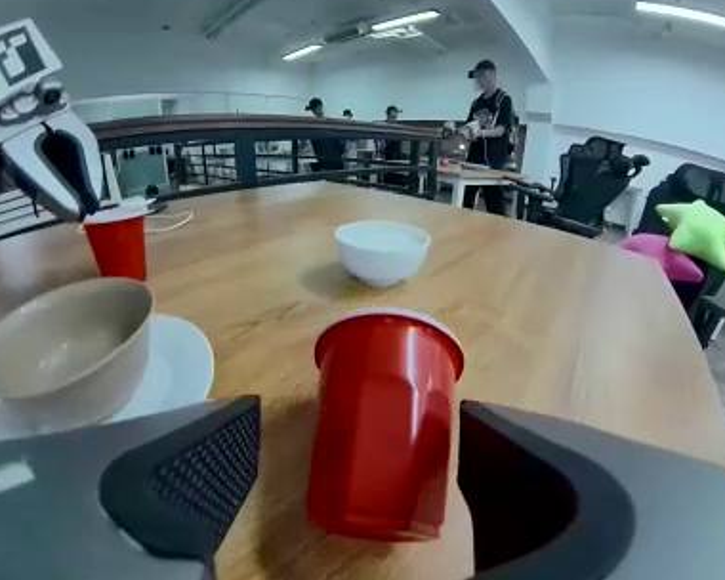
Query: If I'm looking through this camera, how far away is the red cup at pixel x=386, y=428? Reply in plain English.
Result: I'd estimate 8.2 centimetres.
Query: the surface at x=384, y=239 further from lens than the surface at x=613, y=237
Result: No.
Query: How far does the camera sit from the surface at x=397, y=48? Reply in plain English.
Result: The surface at x=397, y=48 sits about 467.6 centimetres away.
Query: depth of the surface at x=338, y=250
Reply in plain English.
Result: 28.4 centimetres.
